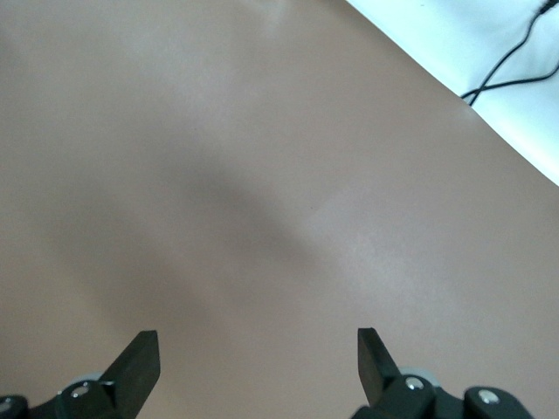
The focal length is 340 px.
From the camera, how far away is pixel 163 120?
1.956 feet

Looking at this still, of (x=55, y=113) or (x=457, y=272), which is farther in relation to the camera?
(x=55, y=113)

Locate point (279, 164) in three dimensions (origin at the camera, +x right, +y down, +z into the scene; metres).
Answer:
(-0.003, -0.076, 0.558)

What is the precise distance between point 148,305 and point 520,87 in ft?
2.259

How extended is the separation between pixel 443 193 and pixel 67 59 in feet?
2.337

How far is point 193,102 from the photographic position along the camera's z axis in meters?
0.591

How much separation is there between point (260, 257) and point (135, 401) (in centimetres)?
42.7

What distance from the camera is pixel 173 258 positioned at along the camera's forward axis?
1.874 feet

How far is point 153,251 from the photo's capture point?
0.578 m

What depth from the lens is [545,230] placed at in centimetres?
48.8

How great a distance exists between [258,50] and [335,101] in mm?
165

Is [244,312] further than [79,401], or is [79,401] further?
[244,312]

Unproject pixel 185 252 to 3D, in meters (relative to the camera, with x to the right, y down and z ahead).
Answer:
(-0.162, 0.071, 0.569)

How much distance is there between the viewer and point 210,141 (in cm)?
58.0

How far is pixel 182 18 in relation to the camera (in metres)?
0.605

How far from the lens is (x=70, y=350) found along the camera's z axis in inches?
22.97

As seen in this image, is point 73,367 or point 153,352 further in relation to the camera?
point 73,367

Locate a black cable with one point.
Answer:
(508,54)
